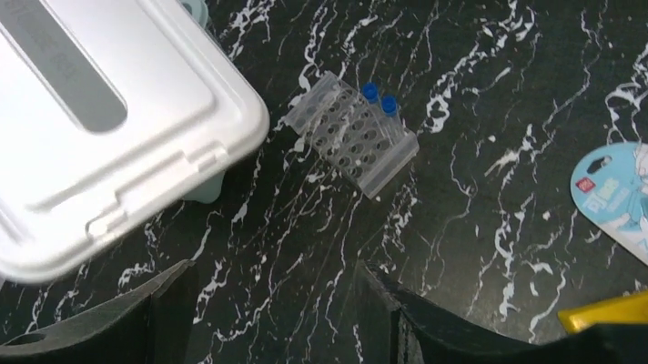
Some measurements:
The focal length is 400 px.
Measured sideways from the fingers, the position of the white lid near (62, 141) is 142 millimeters left.
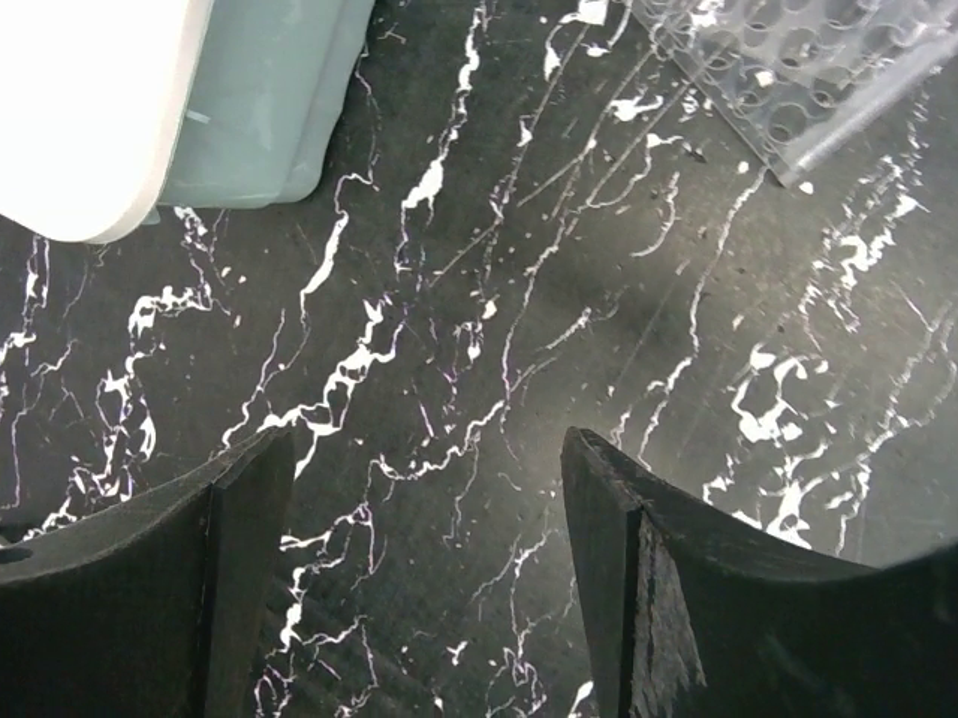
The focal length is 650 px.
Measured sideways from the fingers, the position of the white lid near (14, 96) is 131 millimeters left.
